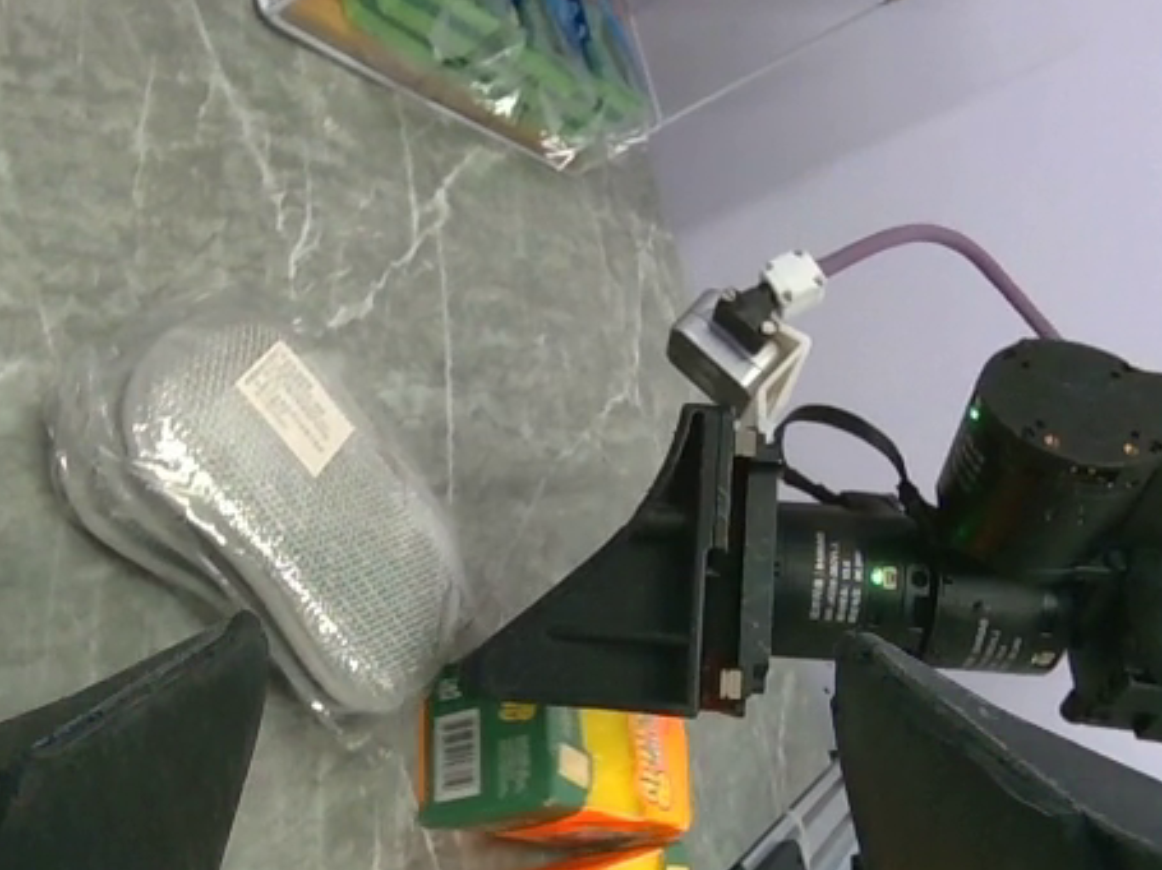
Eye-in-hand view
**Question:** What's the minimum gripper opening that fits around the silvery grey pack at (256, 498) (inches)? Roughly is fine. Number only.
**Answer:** 3

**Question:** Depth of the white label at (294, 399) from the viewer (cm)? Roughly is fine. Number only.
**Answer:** 34

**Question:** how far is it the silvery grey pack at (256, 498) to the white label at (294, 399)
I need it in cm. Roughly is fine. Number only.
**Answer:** 4

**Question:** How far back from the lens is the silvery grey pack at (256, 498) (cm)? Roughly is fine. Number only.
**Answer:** 31

